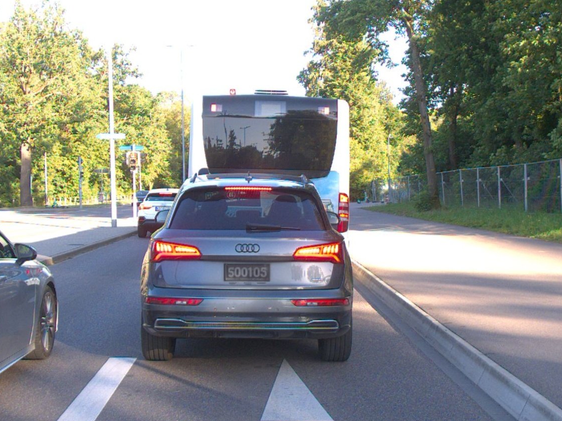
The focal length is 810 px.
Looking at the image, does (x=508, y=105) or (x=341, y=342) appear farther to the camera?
(x=508, y=105)

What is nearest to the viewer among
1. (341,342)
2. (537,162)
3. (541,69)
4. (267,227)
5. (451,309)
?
(267,227)

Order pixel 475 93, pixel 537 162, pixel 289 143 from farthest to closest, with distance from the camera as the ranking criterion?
pixel 475 93 > pixel 537 162 > pixel 289 143

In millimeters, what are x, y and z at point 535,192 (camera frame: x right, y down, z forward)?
(9397, -632, 29768)

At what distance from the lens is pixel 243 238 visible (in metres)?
6.49

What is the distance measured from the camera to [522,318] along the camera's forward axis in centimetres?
843

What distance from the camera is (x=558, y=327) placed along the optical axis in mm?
7826

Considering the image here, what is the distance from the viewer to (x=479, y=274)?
41.0ft

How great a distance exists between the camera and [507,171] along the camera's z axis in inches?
1551

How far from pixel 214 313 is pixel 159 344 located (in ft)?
2.55

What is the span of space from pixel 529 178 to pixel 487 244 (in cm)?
1304

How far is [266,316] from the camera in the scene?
6.49 metres

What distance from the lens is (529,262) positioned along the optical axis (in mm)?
14023

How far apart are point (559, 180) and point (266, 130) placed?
18.5 m

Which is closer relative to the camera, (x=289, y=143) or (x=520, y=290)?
(x=520, y=290)

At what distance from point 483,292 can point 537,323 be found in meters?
2.41

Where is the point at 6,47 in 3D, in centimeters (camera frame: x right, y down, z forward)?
(-2270, -1283, 6594)

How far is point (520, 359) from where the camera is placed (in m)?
6.50

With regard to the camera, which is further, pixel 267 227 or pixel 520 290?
pixel 520 290

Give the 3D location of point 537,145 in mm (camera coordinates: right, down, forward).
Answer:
(10796, -2600, 33968)

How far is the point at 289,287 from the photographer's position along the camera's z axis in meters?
6.59

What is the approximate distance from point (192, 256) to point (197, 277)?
0.17 m

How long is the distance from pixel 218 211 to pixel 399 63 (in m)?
38.8
